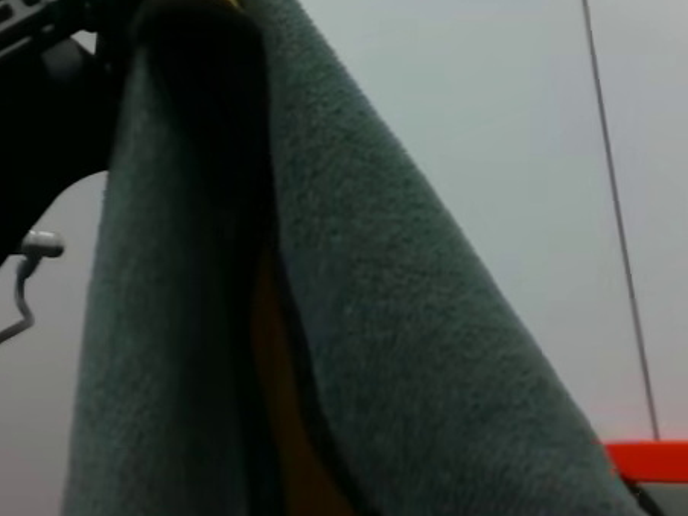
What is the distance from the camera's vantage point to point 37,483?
2.376 feet

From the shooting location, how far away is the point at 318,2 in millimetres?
852

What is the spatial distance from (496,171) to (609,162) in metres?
0.10

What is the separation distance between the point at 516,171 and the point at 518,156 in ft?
0.04

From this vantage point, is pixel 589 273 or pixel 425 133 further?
pixel 425 133

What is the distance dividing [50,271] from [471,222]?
0.34 m

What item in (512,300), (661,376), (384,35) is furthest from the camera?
(384,35)

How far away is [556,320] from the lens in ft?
2.02

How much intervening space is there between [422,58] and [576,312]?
24.8 centimetres

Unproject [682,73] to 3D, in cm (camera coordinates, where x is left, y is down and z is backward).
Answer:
(-19.8, -10.8, -53.8)

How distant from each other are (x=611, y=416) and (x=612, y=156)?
16.3 centimetres

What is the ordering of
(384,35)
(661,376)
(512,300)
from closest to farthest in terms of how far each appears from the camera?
(661,376), (512,300), (384,35)

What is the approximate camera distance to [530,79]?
24.97 inches

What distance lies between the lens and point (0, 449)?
715 millimetres

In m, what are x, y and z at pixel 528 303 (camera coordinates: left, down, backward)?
(-0.128, 0.031, -0.635)

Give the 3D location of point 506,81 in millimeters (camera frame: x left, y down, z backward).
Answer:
(-116, -126, -653)

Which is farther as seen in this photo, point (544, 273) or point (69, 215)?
point (69, 215)

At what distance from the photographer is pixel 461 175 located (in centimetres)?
69.0

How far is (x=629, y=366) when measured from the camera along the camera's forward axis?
56.9 cm

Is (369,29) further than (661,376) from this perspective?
Yes

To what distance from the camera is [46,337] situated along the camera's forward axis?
0.75 metres

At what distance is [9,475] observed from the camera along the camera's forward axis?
71.5 centimetres
